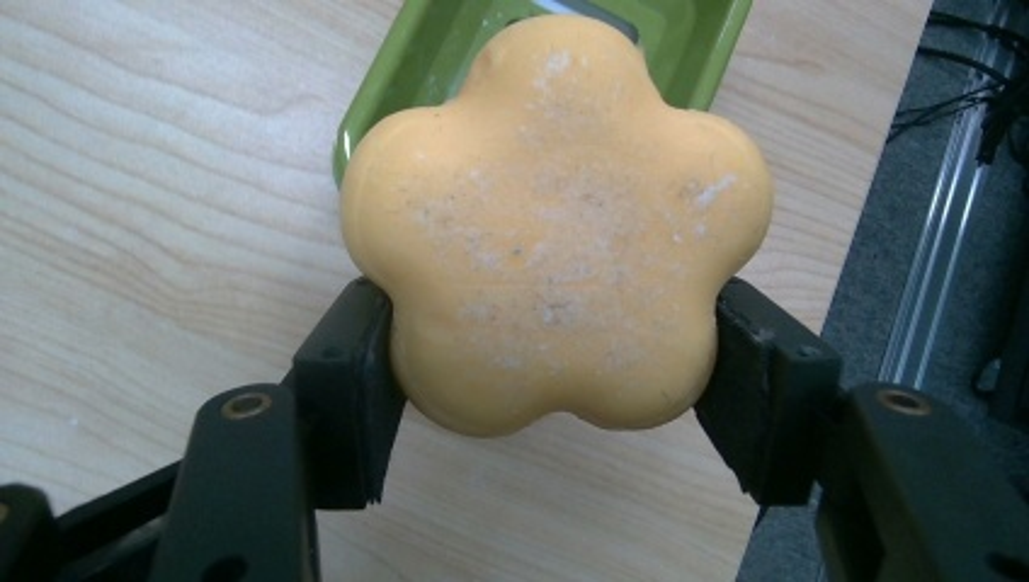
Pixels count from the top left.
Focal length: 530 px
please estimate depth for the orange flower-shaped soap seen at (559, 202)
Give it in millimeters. Approximately 75 mm.
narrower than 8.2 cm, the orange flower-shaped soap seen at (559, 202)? yes
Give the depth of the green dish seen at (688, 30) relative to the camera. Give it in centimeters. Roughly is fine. 17 cm or so.
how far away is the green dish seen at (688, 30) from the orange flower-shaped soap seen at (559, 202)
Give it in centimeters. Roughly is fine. Roughly 13 cm in a straight line.
